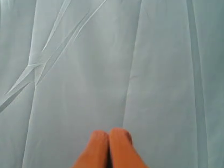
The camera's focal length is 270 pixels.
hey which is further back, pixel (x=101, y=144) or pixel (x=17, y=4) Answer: pixel (x=17, y=4)
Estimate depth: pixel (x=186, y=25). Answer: around 66.3 centimetres
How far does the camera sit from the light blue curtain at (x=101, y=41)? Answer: around 68.3 centimetres
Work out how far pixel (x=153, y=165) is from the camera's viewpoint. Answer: around 67.9 centimetres
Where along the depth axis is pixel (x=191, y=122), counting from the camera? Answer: around 67.9 centimetres
